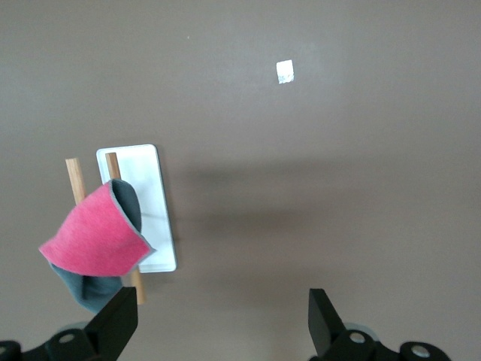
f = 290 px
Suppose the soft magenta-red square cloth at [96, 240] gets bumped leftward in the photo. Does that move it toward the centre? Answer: no
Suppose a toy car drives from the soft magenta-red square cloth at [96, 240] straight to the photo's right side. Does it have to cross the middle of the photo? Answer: yes
